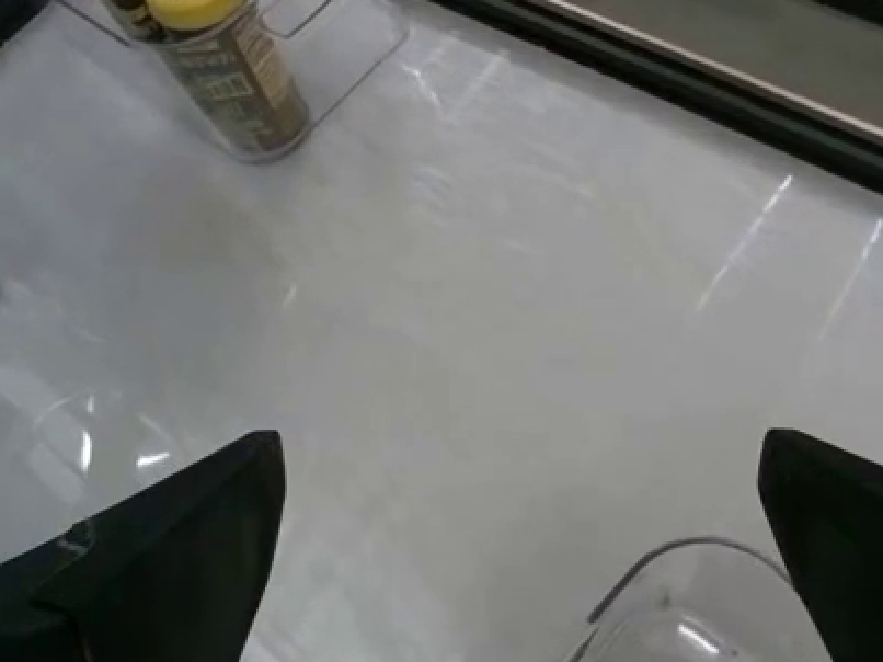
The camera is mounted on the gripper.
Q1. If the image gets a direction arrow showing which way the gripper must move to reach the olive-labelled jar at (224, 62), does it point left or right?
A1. left

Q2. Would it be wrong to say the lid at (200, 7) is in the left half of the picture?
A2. no

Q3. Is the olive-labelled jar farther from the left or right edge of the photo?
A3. right

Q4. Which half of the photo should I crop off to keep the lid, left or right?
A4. right

